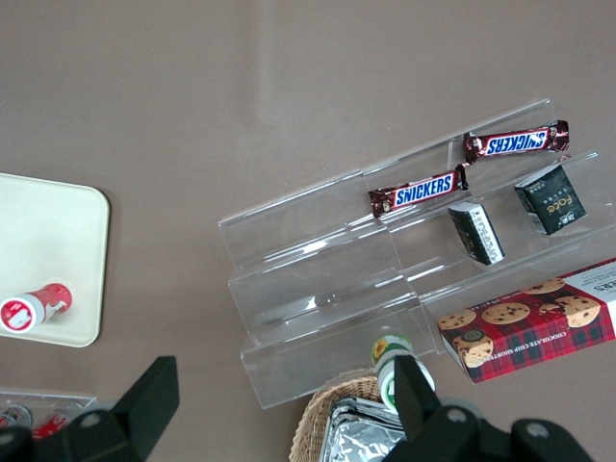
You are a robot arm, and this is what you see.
**Question:** Range to the spot at (210, 232)? Use inches. Leave out the unit.
**Answer:** 22.8

**Question:** Say the depth of the spot at (248, 67). Use inches. Leave out the unit.
**Answer:** 21.6

**Question:** For this photo, is the spot at (243, 101) or the spot at (439, 441) closer to the camera?
**Answer:** spot at (439, 441)

**Question:** Find the depth of the spot at (340, 395). Use inches. Leave out the unit.
**Answer:** 22.5

**Question:** How far into the scene is the spot at (474, 97), counting from the camera? Use inches. Leave out the unit.
**Answer:** 21.8

**Question:** Let me know the depth of the spot at (140, 281). Use inches. Leave out the unit.
**Answer:** 23.2

**Question:** how far the spot at (340, 395) from the spot at (474, 97)
Use inches. Leave out the unit.
**Answer:** 18.8

**Question:** Work out how far the spot at (243, 101) is from the spot at (140, 281). Use inches. Leave out the unit.
**Answer:** 12.4

